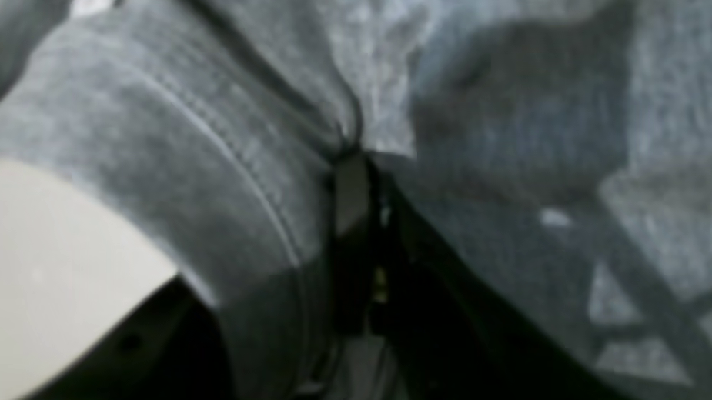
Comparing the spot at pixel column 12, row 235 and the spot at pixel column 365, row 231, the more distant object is the spot at pixel column 12, row 235.
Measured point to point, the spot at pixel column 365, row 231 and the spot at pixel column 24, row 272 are 14.9 cm apart.
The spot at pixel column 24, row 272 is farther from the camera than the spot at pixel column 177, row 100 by 7.7 cm.
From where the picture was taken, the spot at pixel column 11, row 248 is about 15.1 cm away.
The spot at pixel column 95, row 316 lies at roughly 15.6 cm from the camera.
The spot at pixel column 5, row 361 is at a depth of 17.5 cm.
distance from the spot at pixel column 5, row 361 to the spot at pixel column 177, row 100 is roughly 17.9 cm
